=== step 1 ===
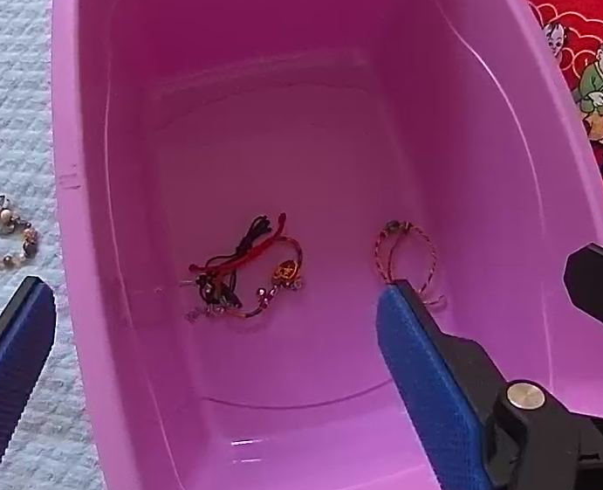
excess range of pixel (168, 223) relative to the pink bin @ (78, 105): 17.5 cm
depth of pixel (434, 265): 40.8 cm
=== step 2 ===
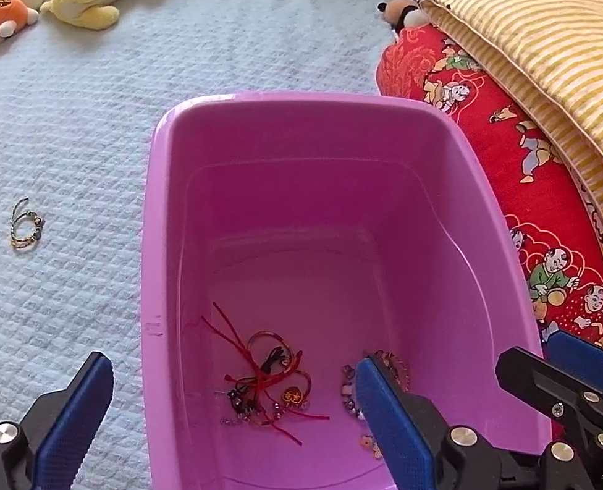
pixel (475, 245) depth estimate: 28.4 cm
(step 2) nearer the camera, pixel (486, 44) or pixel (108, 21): pixel (486, 44)
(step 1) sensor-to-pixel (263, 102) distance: 42.4 cm
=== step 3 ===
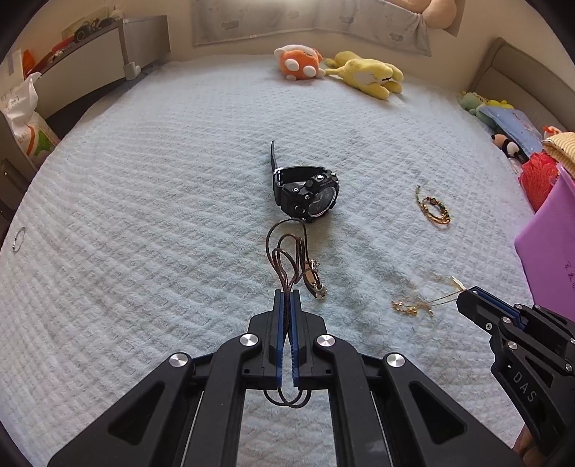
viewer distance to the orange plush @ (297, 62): 46.5 cm
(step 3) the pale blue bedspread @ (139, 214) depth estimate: 22.1 cm
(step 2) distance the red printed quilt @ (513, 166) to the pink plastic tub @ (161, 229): 29.6 cm
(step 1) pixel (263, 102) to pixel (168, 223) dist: 12.6 cm
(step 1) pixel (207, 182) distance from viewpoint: 40.6 cm
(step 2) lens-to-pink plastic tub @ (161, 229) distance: 21.0 cm
